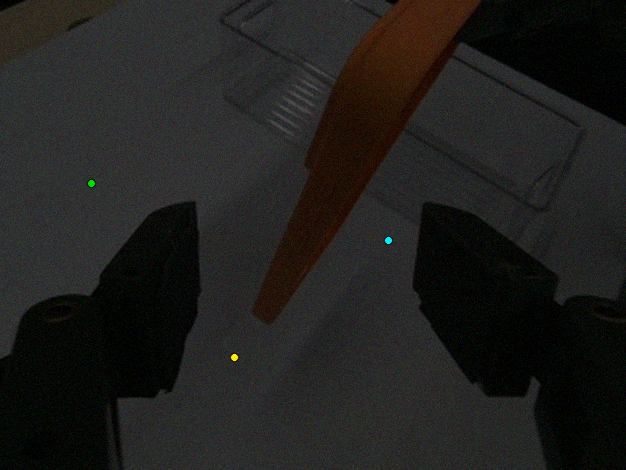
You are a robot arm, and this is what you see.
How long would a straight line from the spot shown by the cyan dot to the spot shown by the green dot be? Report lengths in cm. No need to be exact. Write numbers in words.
twenty-two centimetres
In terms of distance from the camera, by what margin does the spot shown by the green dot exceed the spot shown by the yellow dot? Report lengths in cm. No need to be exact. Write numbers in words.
four centimetres
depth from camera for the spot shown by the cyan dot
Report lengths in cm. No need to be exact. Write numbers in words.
thirty-two centimetres
